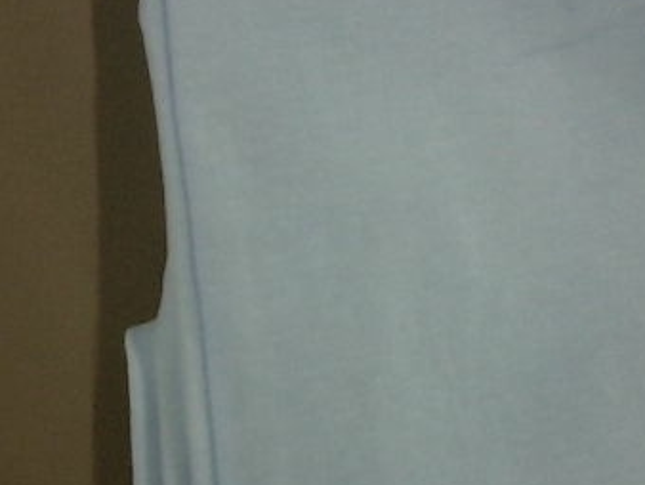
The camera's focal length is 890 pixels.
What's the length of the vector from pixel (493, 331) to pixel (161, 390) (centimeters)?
Approx. 7.4 cm
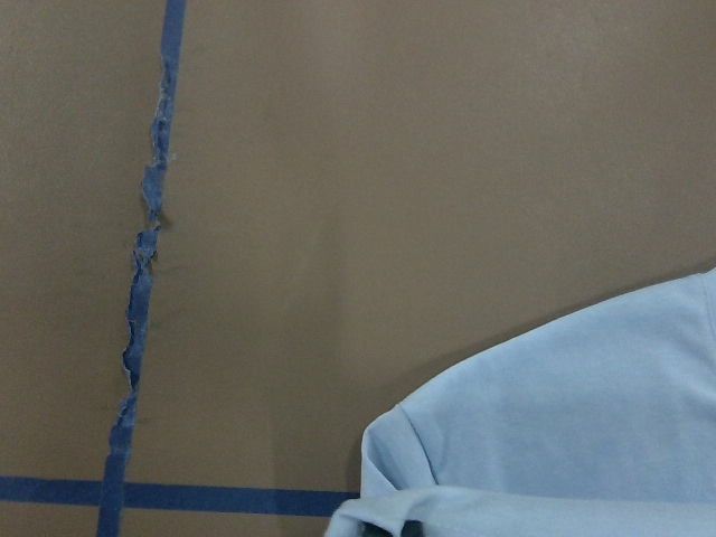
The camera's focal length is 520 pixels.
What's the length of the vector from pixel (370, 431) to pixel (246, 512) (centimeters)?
Approx. 6.2 cm
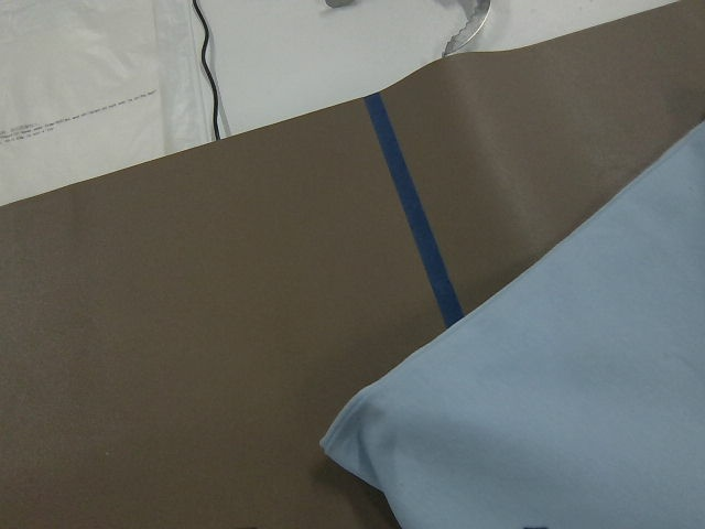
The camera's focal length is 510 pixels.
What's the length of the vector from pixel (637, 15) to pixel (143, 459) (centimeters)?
Approx. 37.6 cm
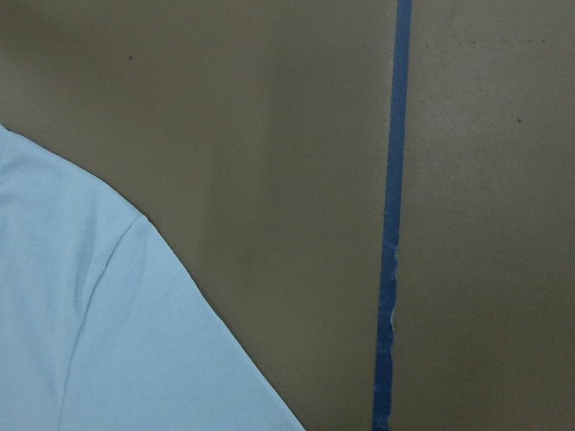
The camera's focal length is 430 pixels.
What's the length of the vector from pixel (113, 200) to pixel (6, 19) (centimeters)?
Approx. 23.0 cm
